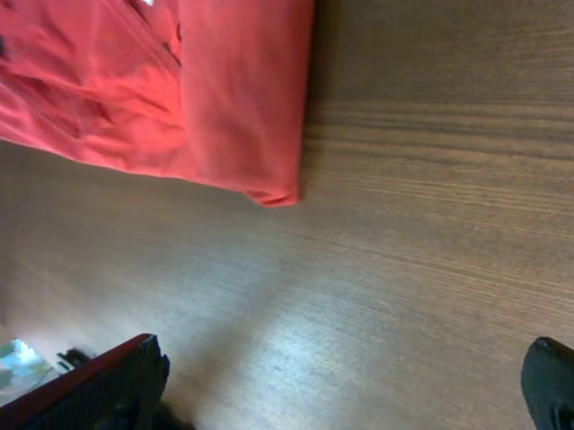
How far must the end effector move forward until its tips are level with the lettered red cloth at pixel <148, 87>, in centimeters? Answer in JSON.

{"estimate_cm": 30.4}

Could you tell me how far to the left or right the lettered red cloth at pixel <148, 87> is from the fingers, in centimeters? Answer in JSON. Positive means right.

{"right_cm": -18.4}

